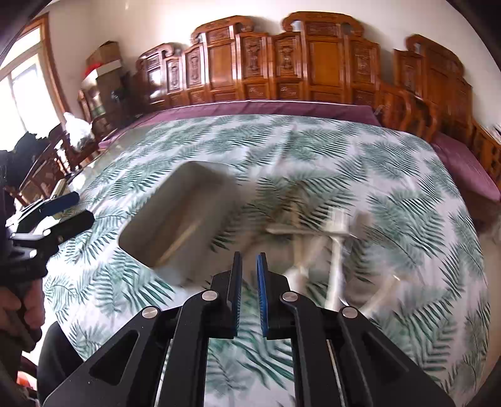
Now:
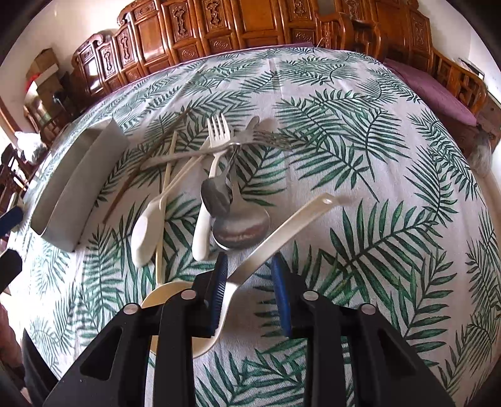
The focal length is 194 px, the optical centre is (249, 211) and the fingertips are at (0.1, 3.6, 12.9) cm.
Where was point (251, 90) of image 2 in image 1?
[348, 177]
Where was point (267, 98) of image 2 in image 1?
[361, 189]
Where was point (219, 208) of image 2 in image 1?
[346, 283]
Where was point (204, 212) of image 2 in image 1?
[336, 283]
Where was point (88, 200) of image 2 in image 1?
[205, 243]
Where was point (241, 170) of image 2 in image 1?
[352, 255]
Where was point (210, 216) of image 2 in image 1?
[340, 287]
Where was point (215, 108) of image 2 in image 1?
[324, 189]
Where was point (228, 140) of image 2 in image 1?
[346, 232]
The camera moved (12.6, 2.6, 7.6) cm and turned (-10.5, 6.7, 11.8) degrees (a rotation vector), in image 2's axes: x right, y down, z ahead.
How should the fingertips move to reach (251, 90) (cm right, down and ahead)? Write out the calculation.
Same point in image 1: (348, 177)
Lens distortion: too large to triangulate
Depth by eye ≈ 26.2 cm
Right of the camera ≈ 0.4 cm
Down from the camera ≈ -19.0 cm
Offset = (right, down, depth) - fingertips = (0.4, -19.0, 26.2) - (0.1, 3.6, 12.9) = (0.3, -22.6, 13.3) cm
Would closing now pinch that exact spot? no
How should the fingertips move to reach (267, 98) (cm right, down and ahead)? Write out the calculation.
Same point in image 1: (361, 189)
Lens distortion: too large to triangulate
Depth by eye ≈ 24.2 cm
Right of the camera ≈ 2.7 cm
Down from the camera ≈ -16.2 cm
Offset = (right, down, depth) - fingertips = (2.7, -16.2, 24.2) - (0.1, 3.6, 12.9) = (2.6, -19.8, 11.3) cm
Would closing now pinch that exact spot? no
